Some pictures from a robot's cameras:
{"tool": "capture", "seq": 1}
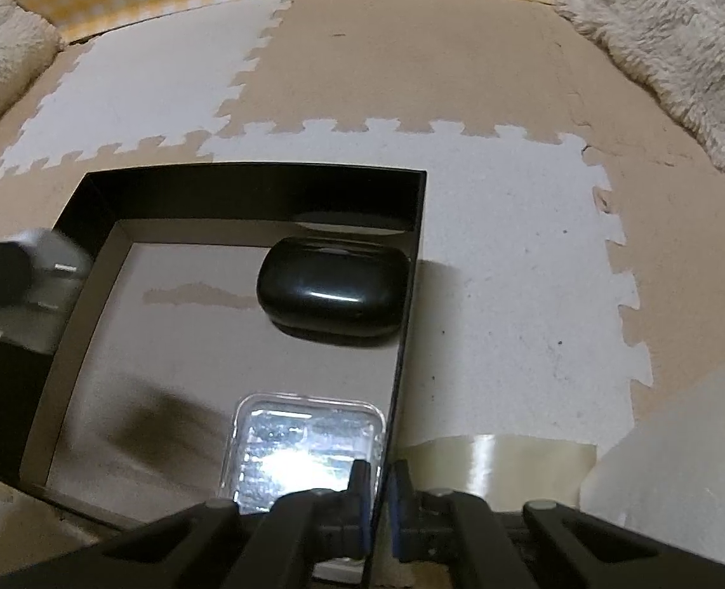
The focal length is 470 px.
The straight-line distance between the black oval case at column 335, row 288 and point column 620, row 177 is 224 millimetres.
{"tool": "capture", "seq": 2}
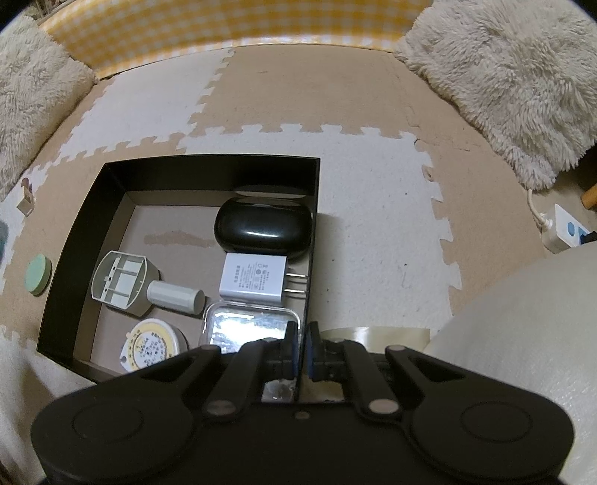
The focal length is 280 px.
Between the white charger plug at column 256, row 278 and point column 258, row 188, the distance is 75 millimetres.
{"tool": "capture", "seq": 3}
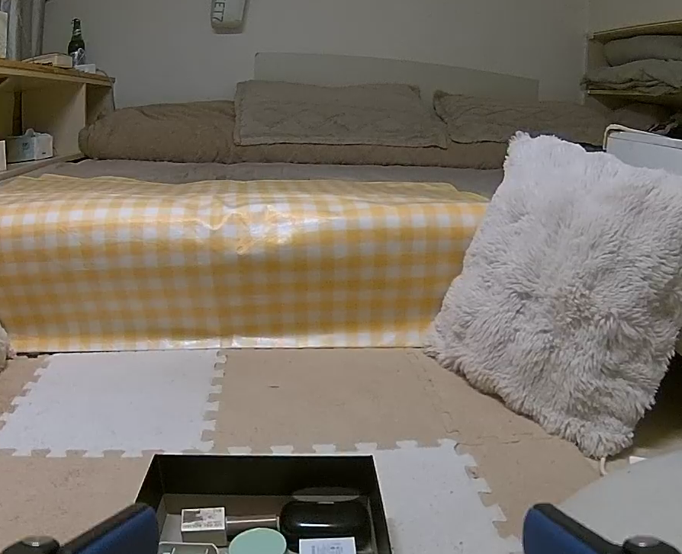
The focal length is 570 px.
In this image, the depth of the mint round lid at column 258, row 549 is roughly 425 millimetres.
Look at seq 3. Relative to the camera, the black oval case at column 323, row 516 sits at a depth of 451 millimetres.
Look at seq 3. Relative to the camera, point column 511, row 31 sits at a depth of 2175 millimetres.
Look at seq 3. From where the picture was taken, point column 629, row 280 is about 594 millimetres away.
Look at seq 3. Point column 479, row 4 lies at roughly 2128 millimetres from the camera.
